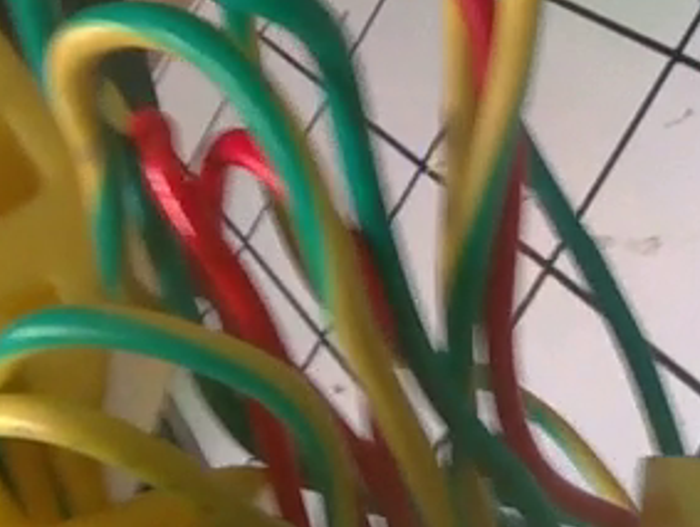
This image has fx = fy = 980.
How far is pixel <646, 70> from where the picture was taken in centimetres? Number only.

38.4

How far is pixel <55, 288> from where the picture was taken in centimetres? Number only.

8.9

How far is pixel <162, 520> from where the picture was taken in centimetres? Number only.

8.2

